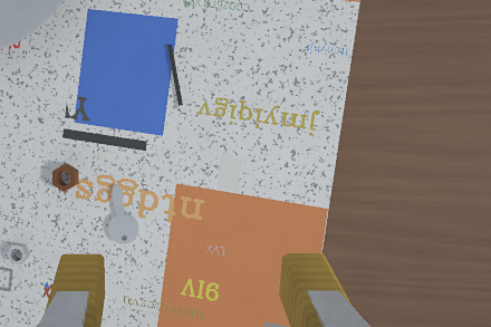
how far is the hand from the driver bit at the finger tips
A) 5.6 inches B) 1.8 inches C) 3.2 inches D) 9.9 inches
D
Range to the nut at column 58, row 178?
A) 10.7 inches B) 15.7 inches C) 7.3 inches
B
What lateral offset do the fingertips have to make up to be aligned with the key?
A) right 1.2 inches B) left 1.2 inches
B
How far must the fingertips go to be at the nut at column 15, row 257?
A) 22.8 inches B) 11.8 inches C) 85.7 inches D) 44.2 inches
B
